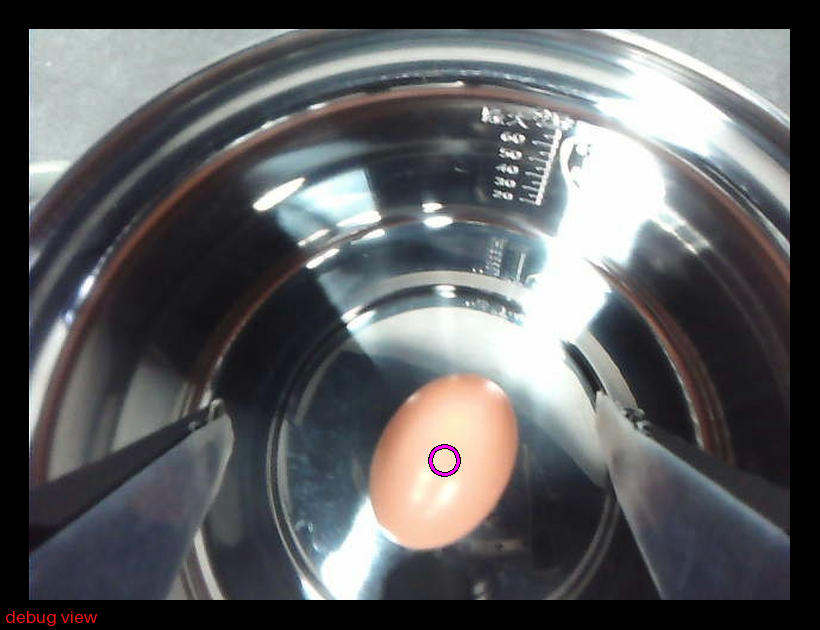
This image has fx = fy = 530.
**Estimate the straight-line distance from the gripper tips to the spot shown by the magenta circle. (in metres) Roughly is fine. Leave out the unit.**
0.03

